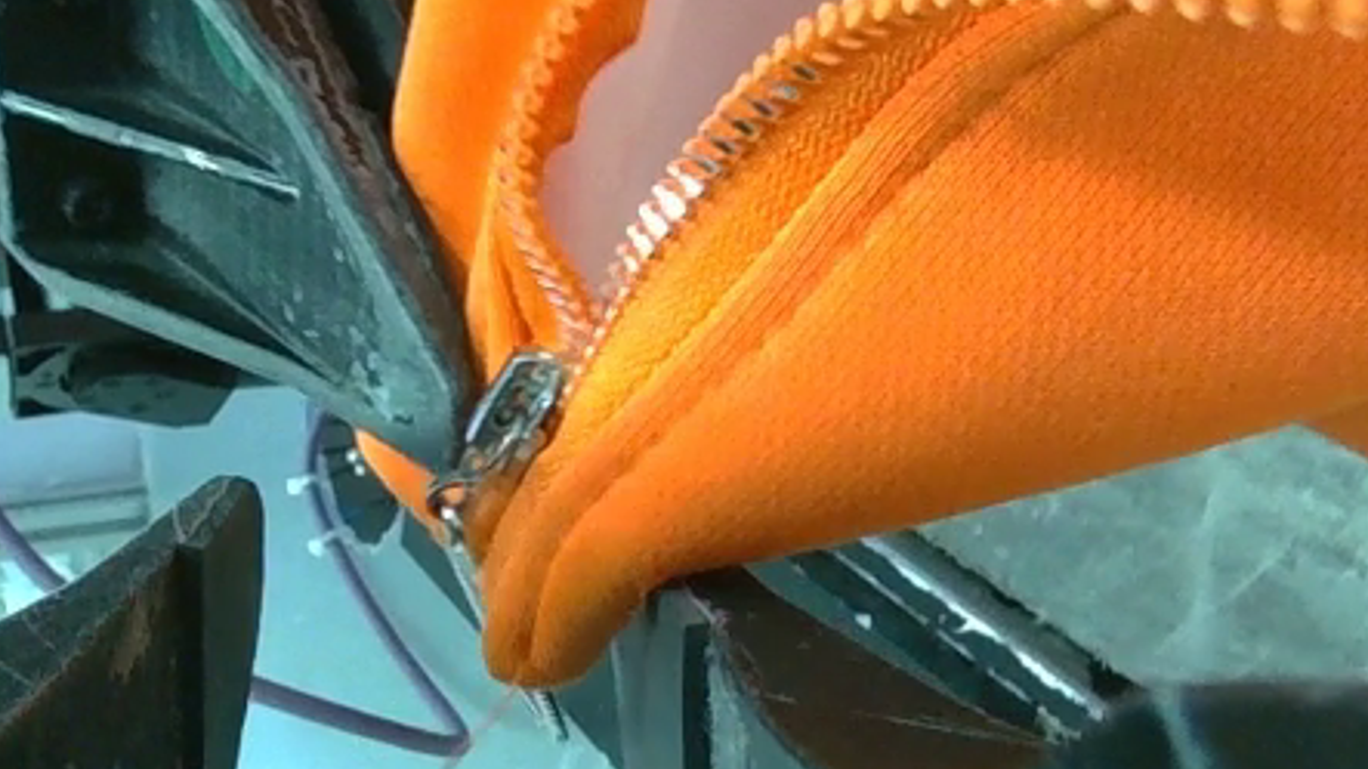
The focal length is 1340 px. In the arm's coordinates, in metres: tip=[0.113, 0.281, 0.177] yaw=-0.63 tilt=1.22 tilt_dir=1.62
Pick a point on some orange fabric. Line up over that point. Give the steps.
Orange fabric: at (1286, 159)
Spot straight below the gripper: (1287, 437)
Gap right in the picture: about 0.078 m
Gap up in the picture: about 0.035 m
Picture right, in the arm's axes = (cos(yaw), sin(yaw)) = (cos(-0.63), sin(-0.63)) = (0.808, -0.589)
Picture up, in the arm's axes = (-sin(yaw), cos(yaw)) = (0.589, 0.808)
Move = gap right * picture right + gap up * picture up = 0.078 * (0.808, -0.589) + 0.035 * (0.589, 0.808) = (0.084, -0.018) m
New position = tip + move = (0.113, 0.281) + (0.084, -0.018) = (0.197, 0.263) m
Distance to move = sqrt(0.084^2 + (-0.018)^2) = 0.086 m
Already lined up (within 0.02 m)? 0.086 >= 0.02, so no
